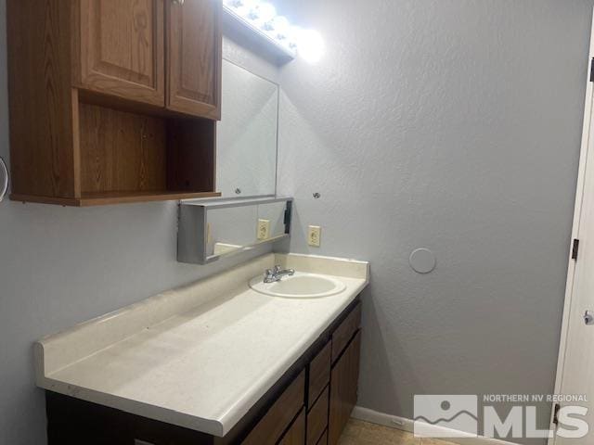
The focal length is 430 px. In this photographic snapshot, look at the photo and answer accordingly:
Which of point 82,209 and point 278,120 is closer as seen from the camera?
point 82,209

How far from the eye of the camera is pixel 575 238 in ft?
6.50

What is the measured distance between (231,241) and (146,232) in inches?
20.0

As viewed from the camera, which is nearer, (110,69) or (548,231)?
(110,69)

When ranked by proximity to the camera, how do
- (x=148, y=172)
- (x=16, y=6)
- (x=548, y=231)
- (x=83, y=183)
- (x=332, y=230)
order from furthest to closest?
1. (x=332, y=230)
2. (x=548, y=231)
3. (x=148, y=172)
4. (x=83, y=183)
5. (x=16, y=6)

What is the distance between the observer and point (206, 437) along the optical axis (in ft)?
3.43

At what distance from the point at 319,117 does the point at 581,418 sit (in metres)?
1.86

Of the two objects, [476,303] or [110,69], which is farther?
[476,303]

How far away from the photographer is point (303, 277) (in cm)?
240

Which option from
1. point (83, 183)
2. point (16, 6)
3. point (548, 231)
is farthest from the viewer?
point (548, 231)

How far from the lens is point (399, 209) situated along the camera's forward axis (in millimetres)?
2297

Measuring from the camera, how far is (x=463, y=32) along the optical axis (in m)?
2.11

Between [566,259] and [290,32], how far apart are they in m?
1.83

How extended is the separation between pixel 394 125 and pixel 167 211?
1.27 m

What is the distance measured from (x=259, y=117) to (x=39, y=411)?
1.65 m

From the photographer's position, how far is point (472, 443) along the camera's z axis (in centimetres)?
229

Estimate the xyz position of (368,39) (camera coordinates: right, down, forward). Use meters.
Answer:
(0.38, -0.98, 2.27)

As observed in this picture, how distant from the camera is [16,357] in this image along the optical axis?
1.14 m

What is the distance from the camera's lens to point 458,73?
2131 mm

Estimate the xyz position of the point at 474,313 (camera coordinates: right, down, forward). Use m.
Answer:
(0.93, 0.48, 2.22)

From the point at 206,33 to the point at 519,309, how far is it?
192cm

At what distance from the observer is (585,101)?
194 cm

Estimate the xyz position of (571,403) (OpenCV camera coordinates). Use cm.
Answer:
(123, 81, 190)
